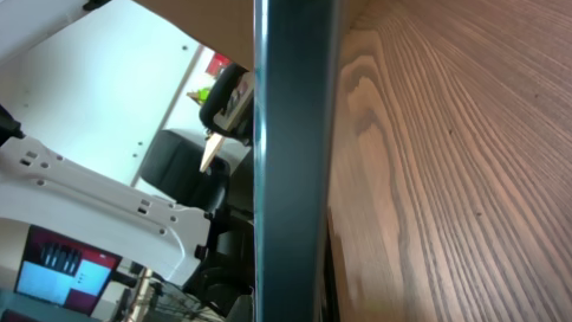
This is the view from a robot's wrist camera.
Estimate the camera's range to the spot at (145,124). Answer: Looking through the camera, the spot at (145,124) is about 2.50 metres away.
What's the camera's distance to the spot at (215,178)? Answer: The distance from the camera to the spot at (215,178) is 2.45 metres.
What's the distance from my viewpoint to the spot at (46,225)? Answer: The distance from the camera to the spot at (46,225) is 0.33 metres.
Could you tell me how far apart the spot at (215,178) and the spot at (546,199) really are? Answer: The vector from the spot at (215,178) to the spot at (546,199) has a length of 2.27 metres.
